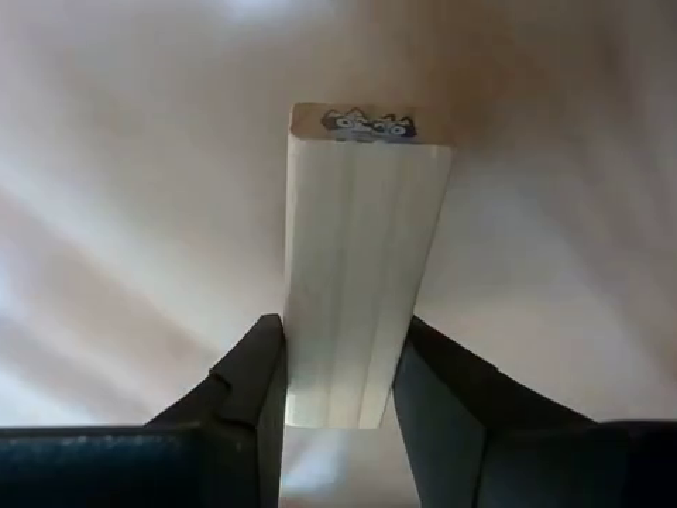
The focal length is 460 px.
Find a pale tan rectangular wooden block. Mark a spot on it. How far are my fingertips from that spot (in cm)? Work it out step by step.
Where the fingertips would meet: at (336, 338), depth ≈ 11.0 cm
Pale tan rectangular wooden block: at (368, 150), depth ≈ 6.5 cm
Forward = object depth − fingertip depth = 6.5 − 11.0 = -4.5 cm
Right of the fingertips ≈ 0.1 cm
Down from the fingertips ≈ -3.4 cm
Total distance = √(forward² + right² + down²) = √((-4.5)² + 0.1² + (-3.4)²) = 5.6 cm
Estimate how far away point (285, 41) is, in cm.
8.9
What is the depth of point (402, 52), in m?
0.09
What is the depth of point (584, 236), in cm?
11.2
